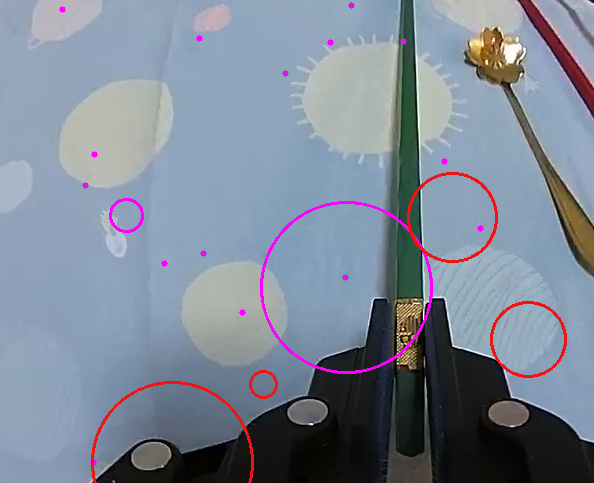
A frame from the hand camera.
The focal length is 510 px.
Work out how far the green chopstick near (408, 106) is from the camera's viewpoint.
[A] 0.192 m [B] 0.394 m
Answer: A
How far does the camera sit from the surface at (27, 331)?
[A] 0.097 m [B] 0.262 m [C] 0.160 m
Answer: C
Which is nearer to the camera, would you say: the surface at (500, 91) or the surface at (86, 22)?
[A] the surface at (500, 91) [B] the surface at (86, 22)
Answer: A
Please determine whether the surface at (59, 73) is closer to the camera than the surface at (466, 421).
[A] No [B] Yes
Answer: A
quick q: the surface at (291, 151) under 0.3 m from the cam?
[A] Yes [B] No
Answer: A
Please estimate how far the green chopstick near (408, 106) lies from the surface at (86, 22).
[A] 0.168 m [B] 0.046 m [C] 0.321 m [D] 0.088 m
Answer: A
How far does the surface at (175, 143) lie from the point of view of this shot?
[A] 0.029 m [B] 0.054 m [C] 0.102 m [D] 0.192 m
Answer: D
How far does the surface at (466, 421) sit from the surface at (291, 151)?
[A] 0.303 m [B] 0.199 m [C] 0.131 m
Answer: C
